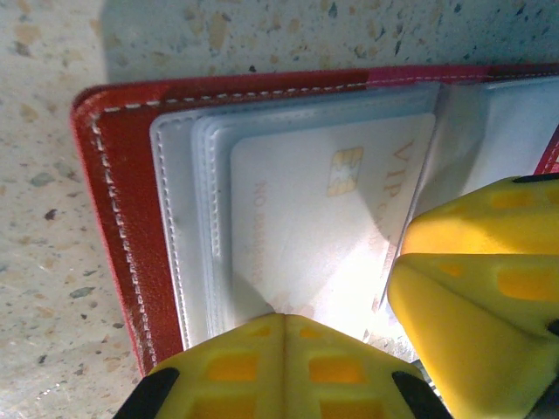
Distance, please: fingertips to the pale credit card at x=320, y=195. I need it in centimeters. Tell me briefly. About 4.1 centimetres from the pale credit card.
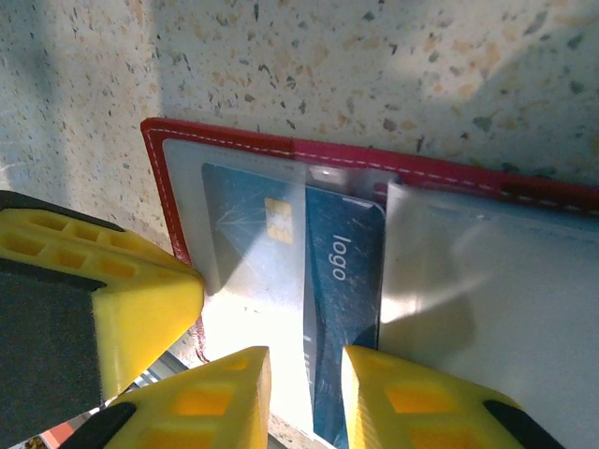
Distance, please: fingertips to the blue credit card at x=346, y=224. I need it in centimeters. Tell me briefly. About 3.9 centimetres from the blue credit card at x=346, y=224.
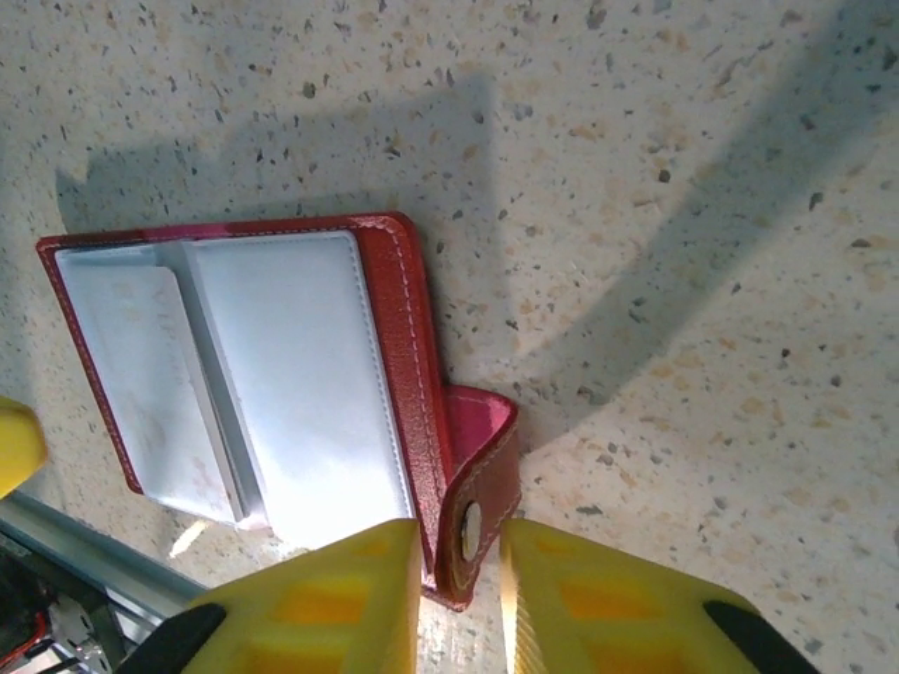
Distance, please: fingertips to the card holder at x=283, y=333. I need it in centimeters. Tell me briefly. About 7.1 centimetres from the card holder at x=283, y=333.
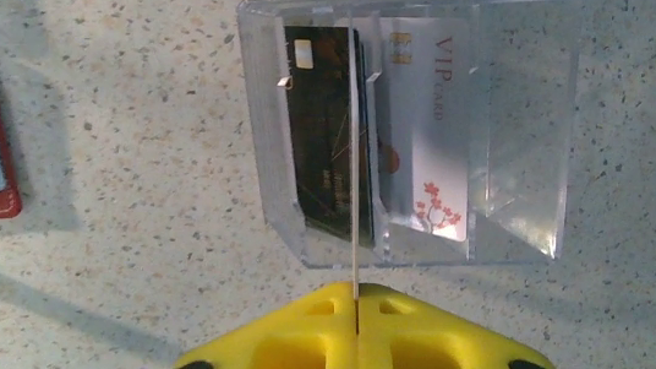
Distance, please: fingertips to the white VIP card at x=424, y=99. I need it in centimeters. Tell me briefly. About 9.9 centimetres from the white VIP card at x=424, y=99.
